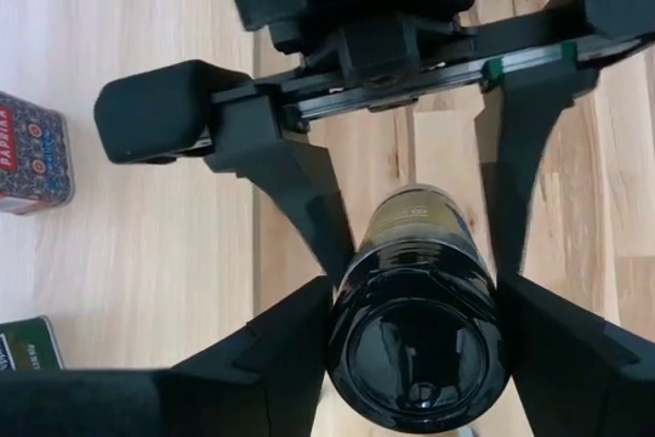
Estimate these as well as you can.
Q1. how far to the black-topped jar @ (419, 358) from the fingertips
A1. 2.6 centimeters

